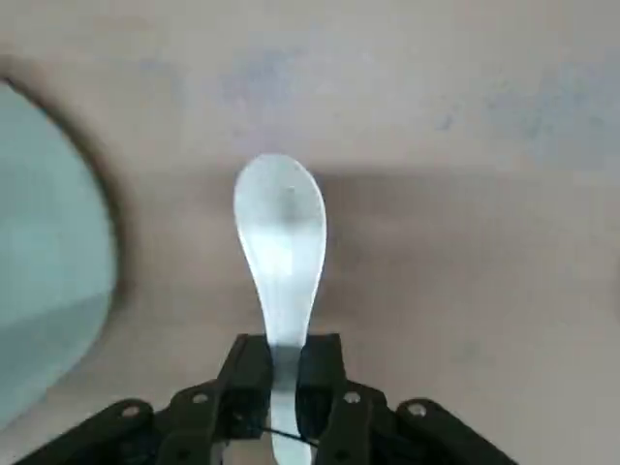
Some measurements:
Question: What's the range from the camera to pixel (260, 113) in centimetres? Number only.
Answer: 25.2

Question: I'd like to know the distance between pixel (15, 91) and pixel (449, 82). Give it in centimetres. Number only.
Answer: 27.0

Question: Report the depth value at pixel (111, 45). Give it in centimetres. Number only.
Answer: 24.2

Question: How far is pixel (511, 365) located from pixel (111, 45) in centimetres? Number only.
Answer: 37.4

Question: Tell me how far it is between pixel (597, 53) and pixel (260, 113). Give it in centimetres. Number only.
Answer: 22.1

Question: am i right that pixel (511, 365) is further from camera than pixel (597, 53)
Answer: Yes

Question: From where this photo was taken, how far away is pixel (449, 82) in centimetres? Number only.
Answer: 24.4

